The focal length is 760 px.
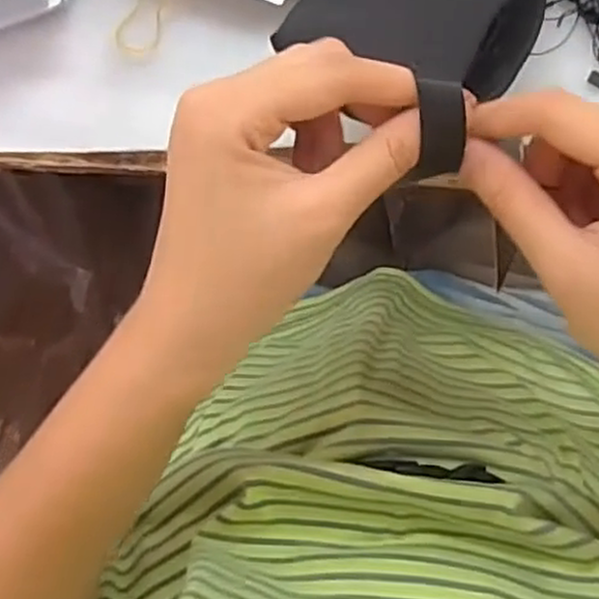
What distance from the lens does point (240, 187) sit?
0.23 m

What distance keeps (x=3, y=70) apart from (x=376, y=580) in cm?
33.3

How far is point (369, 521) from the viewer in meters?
0.33

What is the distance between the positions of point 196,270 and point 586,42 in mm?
267

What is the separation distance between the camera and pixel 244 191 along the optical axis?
23.2 cm

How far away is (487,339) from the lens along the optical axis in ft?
1.42

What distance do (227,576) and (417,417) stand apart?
0.11 m

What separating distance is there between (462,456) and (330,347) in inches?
3.57

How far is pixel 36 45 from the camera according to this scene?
0.43m

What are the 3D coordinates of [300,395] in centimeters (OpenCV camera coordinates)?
(0.3, 4.2, 37.7)

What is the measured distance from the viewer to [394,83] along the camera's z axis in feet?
0.75

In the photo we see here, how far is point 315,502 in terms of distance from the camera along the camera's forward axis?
330 mm

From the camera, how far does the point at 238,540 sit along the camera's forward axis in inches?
13.03

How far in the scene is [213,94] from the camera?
0.745ft

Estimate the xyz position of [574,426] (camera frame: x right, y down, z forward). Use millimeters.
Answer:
(143, 62, 400)

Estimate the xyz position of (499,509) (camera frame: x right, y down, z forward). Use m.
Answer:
(0.081, 0.080, 0.317)

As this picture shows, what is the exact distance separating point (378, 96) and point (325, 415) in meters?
0.17
